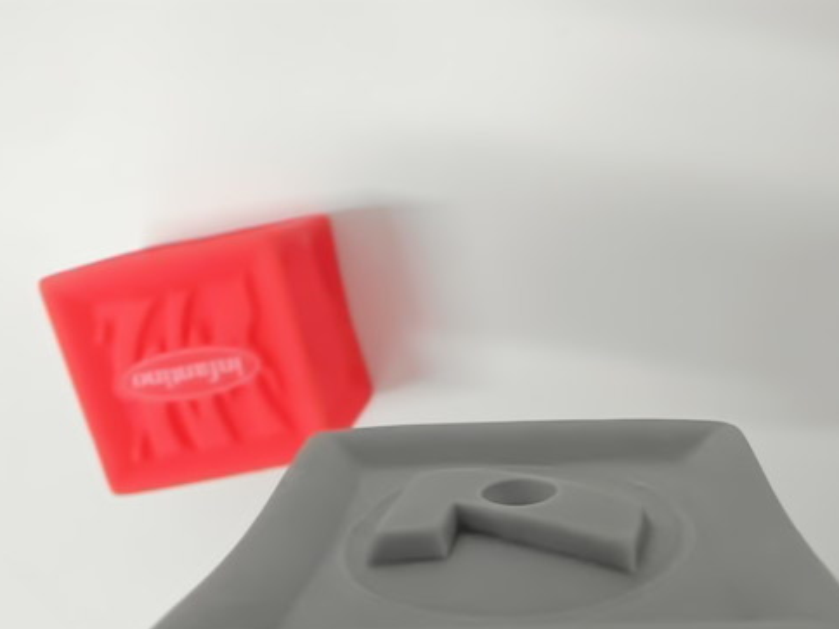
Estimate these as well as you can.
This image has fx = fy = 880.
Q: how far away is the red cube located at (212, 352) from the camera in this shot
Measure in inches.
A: Its depth is about 7.9 inches.
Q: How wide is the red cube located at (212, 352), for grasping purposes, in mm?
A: I'd say 70 millimeters.
